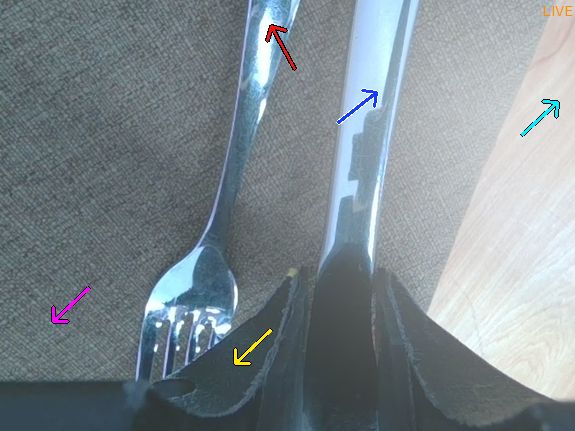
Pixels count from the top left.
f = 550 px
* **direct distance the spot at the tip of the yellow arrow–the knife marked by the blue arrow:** 7.2 cm
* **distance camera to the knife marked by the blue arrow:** 12.7 cm
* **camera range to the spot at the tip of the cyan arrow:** 15.9 cm
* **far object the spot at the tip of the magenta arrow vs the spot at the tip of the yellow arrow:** The spot at the tip of the magenta arrow
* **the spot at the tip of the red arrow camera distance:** 12.6 cm
